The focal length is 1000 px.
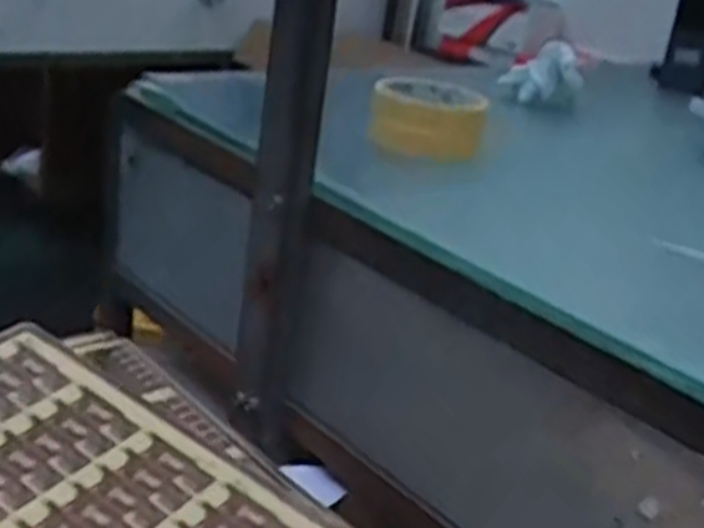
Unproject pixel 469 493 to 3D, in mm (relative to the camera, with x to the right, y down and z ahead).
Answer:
(68, 134, 577)

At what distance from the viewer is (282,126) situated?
2.054 ft

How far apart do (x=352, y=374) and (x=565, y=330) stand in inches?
6.85

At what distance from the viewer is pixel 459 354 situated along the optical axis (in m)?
0.565

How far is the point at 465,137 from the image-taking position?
743 mm

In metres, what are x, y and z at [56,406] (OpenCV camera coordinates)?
(-0.123, 0.060, 0.419)

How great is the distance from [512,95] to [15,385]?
2.036 feet

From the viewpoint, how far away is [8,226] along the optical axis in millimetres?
1824

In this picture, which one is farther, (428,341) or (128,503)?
(428,341)

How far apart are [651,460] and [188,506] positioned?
0.740ft

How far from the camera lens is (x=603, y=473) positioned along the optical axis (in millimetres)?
500

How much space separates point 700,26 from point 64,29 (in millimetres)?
905

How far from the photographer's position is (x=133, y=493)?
0.383 meters

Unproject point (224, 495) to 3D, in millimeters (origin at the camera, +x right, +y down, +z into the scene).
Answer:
(-49, 89, 386)

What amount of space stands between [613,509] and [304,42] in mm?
317

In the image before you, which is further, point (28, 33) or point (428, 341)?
point (28, 33)

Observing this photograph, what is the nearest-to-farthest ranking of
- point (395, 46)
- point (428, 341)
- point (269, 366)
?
point (428, 341)
point (269, 366)
point (395, 46)

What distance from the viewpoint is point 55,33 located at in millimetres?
1450

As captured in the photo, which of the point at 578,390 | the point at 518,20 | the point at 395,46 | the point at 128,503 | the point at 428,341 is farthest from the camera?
the point at 395,46

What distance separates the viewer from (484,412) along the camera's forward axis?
1.831 ft

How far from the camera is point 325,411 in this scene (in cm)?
65.5

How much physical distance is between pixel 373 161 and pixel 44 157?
1.447 meters

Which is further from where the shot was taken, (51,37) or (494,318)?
(51,37)
